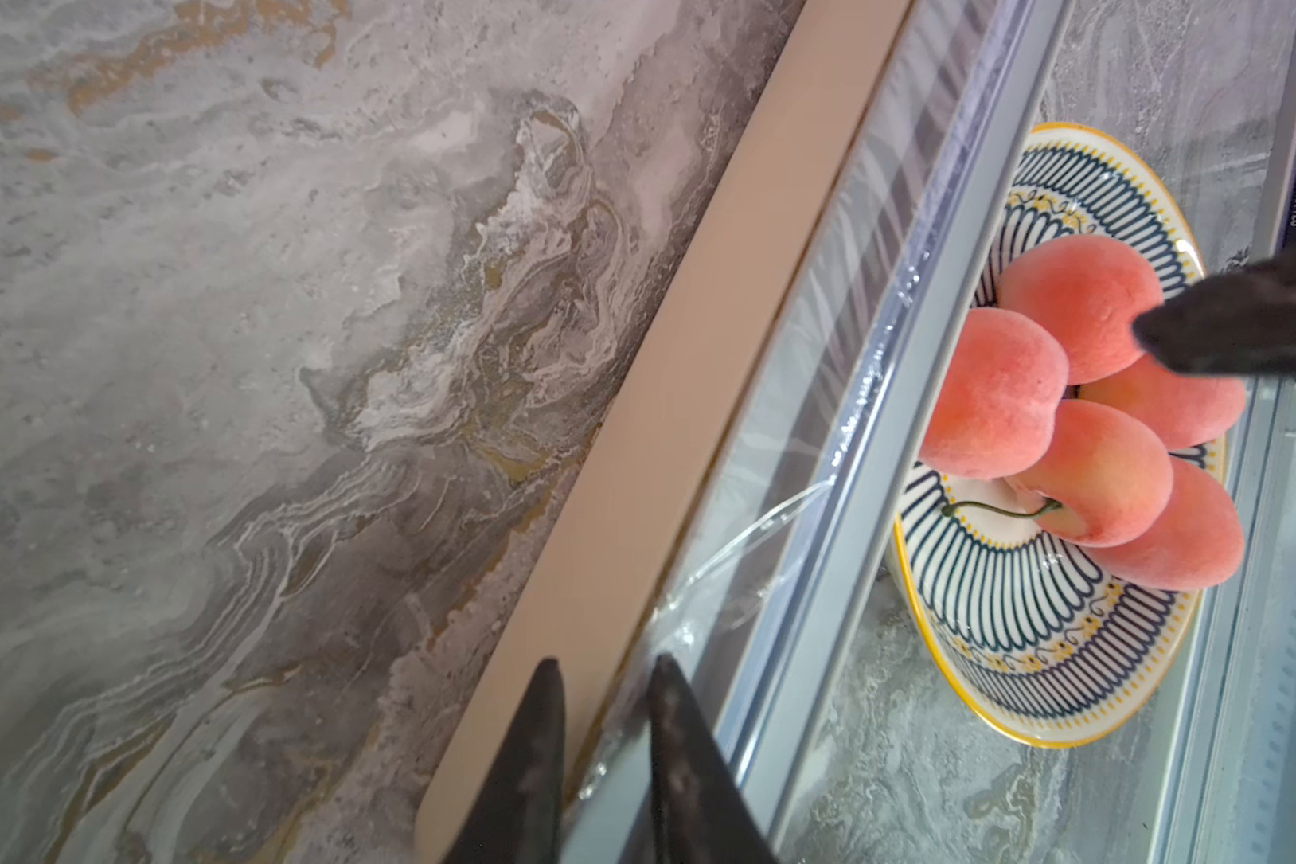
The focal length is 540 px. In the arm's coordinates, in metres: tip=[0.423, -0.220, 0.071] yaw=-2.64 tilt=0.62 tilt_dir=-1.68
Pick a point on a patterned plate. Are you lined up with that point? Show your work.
Patterned plate: at (1052, 639)
Where the gripper would land if lowered vertically: (608, 680)
Error right in the picture ≈ 0.215 m
Error up in the picture ≈ -0.047 m (measured parallel to the ground, though from here the point appears above the landing spot)
Picture right, in the arm's axes = (cos(yaw), sin(yaw)) = (cos(-2.64), sin(-2.64)) = (-0.877, -0.481)
Picture up, in the arm's axes = (-sin(yaw), cos(yaw)) = (0.481, -0.877)
Move = error right × picture right + error up × picture up = 0.215 × (-0.877, -0.481) + (-0.047) × (0.481, -0.877) = (-0.211, -0.062) m
Target = tip + move = (0.423, -0.220) + (-0.211, -0.062) = (0.212, -0.282) m
Distance to move = √((-0.211)² + (-0.062)²) = 0.220 m
Lined up (within 0.02 m)? 0.220 ≥ 0.02, so no
